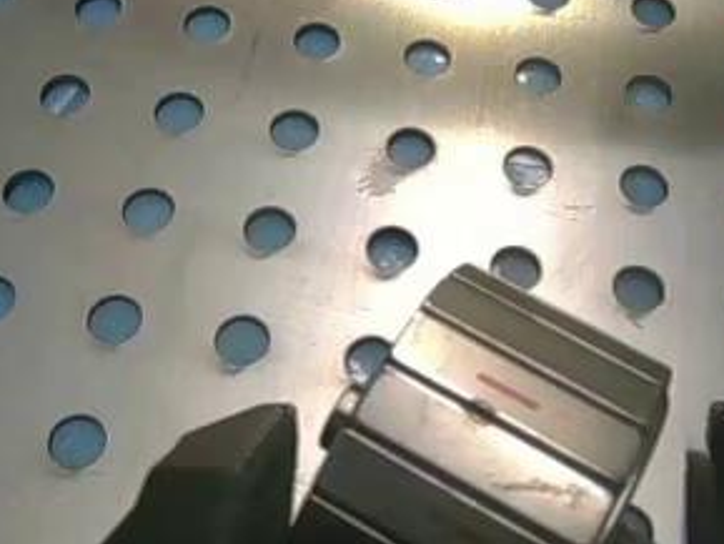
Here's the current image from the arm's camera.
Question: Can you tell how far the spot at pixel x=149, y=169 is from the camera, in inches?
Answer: 5.0 inches

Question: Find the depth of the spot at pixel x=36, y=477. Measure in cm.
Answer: 10.7 centimeters

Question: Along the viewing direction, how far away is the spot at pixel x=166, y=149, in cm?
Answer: 12.8 centimeters

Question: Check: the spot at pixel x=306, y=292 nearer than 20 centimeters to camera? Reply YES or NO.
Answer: YES

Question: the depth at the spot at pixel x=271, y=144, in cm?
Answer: 12.9 centimeters

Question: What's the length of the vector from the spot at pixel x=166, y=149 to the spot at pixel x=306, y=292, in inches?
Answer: 1.1 inches

